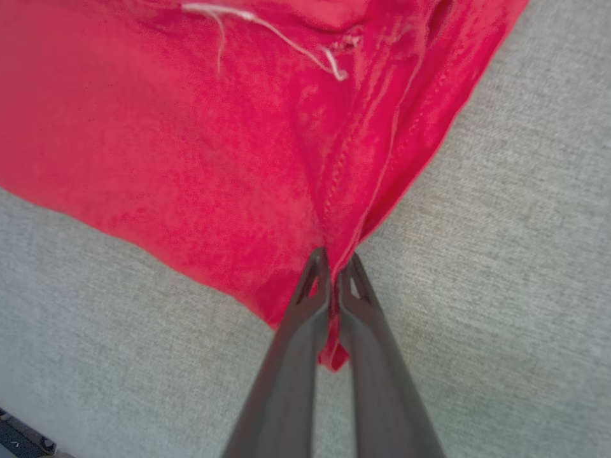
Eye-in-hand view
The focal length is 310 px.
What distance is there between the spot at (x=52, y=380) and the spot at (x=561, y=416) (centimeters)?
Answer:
22.3 centimetres
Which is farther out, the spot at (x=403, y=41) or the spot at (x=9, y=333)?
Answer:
The spot at (x=9, y=333)
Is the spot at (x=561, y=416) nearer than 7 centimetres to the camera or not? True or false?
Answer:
False
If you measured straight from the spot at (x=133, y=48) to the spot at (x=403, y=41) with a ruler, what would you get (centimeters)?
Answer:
9.8 centimetres
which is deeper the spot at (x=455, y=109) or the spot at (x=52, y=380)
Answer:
The spot at (x=52, y=380)
